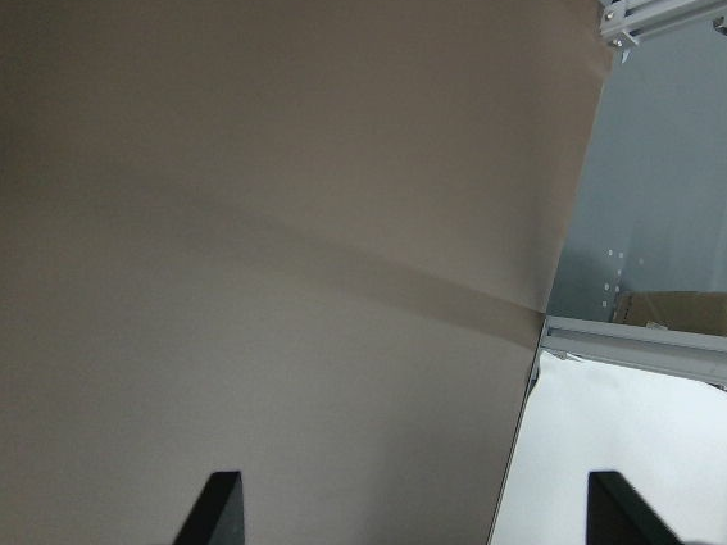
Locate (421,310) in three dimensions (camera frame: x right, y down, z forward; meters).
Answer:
(0.039, 0.026, 0.405)

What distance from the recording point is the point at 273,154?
1.184 ft

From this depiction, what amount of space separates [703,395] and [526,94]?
347mm

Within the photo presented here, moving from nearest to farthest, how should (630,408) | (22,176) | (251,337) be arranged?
(22,176) < (251,337) < (630,408)

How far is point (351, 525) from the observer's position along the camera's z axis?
0.37 m

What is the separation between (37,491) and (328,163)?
240 mm

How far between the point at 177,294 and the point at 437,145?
0.21m

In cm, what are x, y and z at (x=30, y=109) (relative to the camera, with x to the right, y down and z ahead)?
(-16.8, -8.2, 29.9)

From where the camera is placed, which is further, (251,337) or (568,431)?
(568,431)

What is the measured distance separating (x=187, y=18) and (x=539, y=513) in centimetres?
41.6

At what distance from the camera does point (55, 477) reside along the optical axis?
294mm

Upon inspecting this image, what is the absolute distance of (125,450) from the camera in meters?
0.31

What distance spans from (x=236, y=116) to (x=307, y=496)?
0.23 m

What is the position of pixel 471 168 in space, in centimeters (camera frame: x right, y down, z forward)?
(7.9, -7.6, 43.2)

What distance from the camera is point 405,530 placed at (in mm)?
390

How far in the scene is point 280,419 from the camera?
0.35m

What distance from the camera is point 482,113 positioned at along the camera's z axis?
43.8 cm

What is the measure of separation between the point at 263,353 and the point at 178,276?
2.59 inches

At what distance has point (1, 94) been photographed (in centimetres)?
29.3

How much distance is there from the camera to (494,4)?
446mm

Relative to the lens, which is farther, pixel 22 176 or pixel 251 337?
pixel 251 337

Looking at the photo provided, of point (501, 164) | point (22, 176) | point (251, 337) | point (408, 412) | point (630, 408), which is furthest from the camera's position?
point (630, 408)

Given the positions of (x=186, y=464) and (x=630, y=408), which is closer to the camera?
(x=186, y=464)
